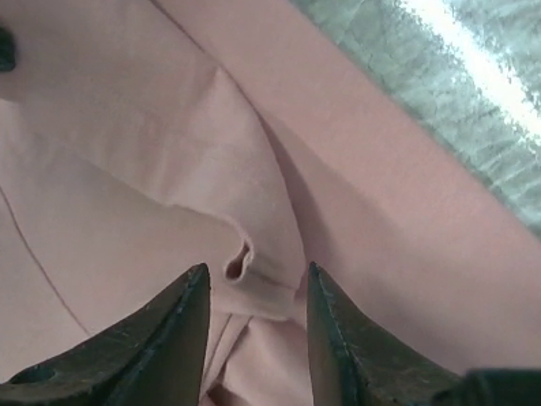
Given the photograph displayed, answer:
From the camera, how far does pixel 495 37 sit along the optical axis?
160 mm

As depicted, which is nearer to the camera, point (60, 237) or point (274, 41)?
point (274, 41)

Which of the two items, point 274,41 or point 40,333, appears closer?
point 274,41

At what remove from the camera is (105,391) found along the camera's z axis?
0.222ft

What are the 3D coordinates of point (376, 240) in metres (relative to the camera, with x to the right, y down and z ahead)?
(0.035, 0.012, 0.174)

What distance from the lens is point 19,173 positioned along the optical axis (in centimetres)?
24.8

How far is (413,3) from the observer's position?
172 mm

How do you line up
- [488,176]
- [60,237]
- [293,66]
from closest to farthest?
1. [488,176]
2. [293,66]
3. [60,237]

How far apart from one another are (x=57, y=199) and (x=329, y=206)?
4.99 inches

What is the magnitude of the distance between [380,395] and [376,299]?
4.51 inches

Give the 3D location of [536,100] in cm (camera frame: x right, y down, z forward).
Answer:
(7.8, -3.0, 15.5)

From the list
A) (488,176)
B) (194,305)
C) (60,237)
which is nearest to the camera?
(194,305)

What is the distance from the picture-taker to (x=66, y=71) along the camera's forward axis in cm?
19.7

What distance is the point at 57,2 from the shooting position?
0.191 meters

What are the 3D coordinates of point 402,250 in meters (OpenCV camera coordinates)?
(0.042, 0.015, 0.170)

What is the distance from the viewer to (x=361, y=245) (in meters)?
0.176

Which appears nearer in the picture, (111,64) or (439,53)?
(439,53)

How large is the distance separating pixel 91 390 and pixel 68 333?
0.600 feet

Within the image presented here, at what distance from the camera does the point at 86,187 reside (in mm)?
230

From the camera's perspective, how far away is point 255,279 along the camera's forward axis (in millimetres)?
175

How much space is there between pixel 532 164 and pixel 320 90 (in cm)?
7.1

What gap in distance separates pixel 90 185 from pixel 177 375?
14.1 centimetres
